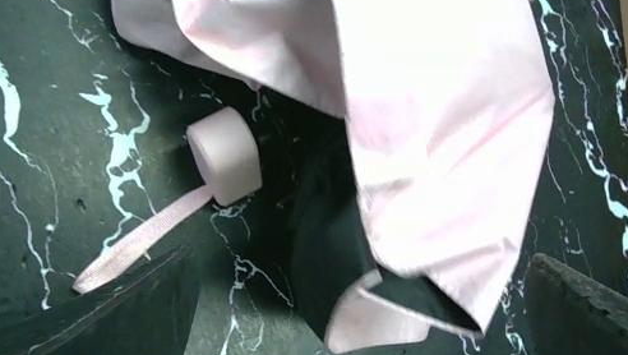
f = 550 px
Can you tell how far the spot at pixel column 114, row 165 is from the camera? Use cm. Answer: Approximately 27.5 cm.
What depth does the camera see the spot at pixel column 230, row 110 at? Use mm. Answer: About 277 mm.
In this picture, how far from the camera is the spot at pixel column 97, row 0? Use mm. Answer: Somewhere near 281 mm.
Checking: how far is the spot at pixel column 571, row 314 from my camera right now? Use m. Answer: Depth: 0.110 m.
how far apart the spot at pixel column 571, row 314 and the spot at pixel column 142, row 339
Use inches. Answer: That's roughly 3.5 in.
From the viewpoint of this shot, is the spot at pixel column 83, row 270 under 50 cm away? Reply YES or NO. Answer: YES.
